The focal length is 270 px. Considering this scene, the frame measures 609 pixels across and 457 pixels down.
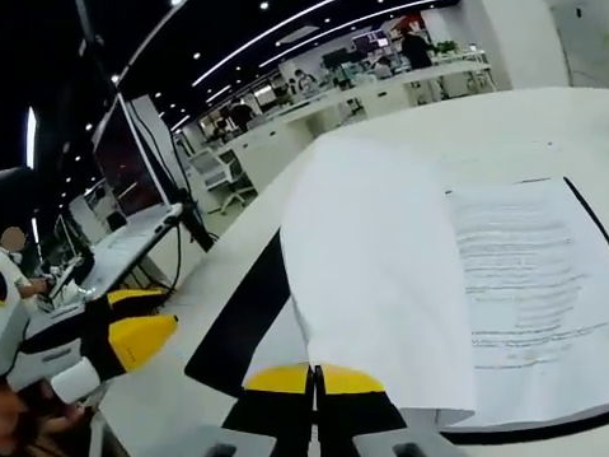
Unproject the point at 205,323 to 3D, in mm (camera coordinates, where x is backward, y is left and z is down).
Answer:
(-346, 142, 133)

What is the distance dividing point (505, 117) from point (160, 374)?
34.19 inches

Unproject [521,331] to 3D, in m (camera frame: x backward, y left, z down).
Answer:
(-0.136, -0.157, 0.070)

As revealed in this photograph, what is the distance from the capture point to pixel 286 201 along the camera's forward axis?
1.962 feet

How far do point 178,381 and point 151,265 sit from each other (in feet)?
5.479

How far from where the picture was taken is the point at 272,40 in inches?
193.14

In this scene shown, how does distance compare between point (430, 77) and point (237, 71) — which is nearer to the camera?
point (430, 77)

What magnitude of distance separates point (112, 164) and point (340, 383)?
2.195ft

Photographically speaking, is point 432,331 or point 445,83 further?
point 445,83

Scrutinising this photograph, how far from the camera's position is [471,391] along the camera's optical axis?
0.125 metres

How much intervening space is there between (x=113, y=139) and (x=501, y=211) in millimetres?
668

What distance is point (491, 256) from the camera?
0.680 feet

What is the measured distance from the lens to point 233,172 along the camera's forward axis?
3120 mm

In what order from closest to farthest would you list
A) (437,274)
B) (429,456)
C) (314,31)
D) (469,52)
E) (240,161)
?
(429,456), (437,274), (240,161), (469,52), (314,31)

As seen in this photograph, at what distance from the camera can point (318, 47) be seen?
5.203 metres

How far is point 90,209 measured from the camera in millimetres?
4320

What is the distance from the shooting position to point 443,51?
373.0 cm
